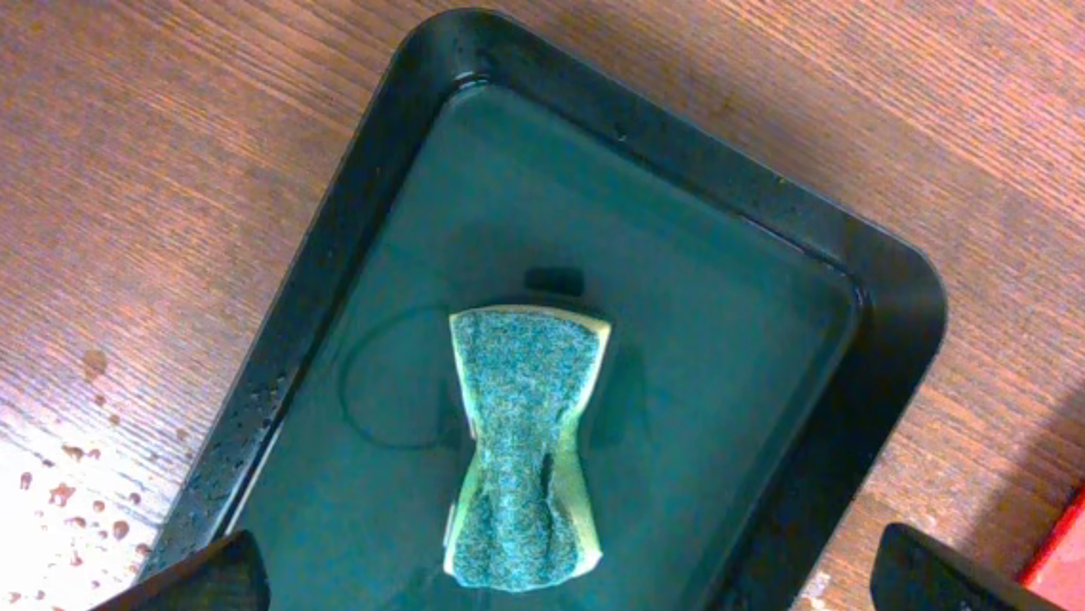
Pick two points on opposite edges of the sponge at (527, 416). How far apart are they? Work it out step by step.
Actual size ≈ 9.6 cm
Opposite edges: (523, 591), (530, 307)
Size in pixels = √((530 − 523)² + (591 − 307)²) = 284 px
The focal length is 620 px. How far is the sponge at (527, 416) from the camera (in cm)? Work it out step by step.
Distance from the camera = focal length × actual size / size in pixels = 620 × 9.6 / 284 = 21.0 cm
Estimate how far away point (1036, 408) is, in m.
0.244
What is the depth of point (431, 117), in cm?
21.6
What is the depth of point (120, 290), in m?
0.223
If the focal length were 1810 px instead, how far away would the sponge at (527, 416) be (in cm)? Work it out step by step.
Distance from the camera = focal length × actual size / size in pixels = 1810 × 9.6 / 284 = 61.2 cm
